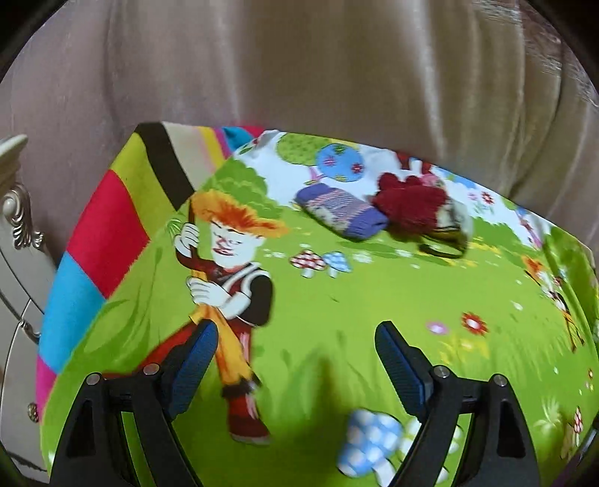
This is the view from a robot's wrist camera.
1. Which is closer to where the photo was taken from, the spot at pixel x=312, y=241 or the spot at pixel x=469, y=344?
the spot at pixel x=469, y=344
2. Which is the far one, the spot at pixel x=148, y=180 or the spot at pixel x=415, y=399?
the spot at pixel x=148, y=180
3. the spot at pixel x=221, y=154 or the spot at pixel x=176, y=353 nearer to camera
the spot at pixel x=176, y=353
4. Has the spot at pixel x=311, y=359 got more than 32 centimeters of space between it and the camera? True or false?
false
